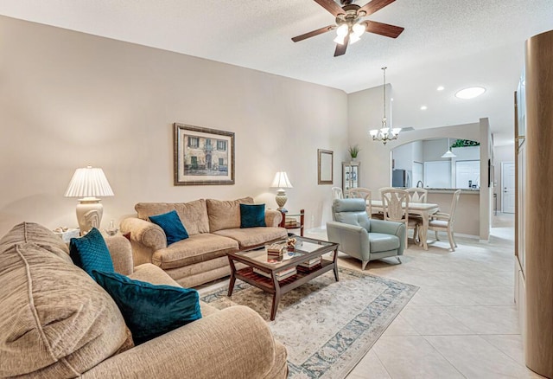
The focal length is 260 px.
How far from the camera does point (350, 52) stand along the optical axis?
4.12 m

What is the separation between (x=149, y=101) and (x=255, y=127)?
1766mm

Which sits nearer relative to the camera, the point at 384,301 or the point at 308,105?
the point at 384,301

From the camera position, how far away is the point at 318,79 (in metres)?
5.27

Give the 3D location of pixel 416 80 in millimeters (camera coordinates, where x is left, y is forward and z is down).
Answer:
(-3030, 5590, -2374)

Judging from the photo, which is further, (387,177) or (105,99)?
(387,177)

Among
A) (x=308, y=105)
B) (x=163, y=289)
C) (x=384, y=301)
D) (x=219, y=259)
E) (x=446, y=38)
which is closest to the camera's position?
(x=163, y=289)

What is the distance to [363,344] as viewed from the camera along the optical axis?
71.7 inches

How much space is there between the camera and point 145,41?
11.0 feet

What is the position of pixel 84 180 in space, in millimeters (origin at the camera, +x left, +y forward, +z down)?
(1997, 2674, -94)

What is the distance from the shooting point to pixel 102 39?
3.12 meters

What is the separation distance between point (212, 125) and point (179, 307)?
3496mm

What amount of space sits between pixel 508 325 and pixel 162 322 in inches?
102

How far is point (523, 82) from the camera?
6.14 feet

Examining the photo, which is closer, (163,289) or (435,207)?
(163,289)

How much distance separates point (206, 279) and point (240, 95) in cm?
302

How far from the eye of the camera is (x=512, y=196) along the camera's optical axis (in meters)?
8.91

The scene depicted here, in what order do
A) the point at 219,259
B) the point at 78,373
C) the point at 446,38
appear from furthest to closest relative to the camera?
the point at 446,38
the point at 219,259
the point at 78,373

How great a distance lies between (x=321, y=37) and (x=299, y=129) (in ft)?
6.31

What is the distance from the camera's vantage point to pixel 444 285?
2.84m

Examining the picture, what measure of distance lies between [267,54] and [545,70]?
339 centimetres

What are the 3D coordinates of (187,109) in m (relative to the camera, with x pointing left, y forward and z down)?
(1.31, 3.78, -1.17)

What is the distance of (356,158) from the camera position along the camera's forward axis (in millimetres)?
6387
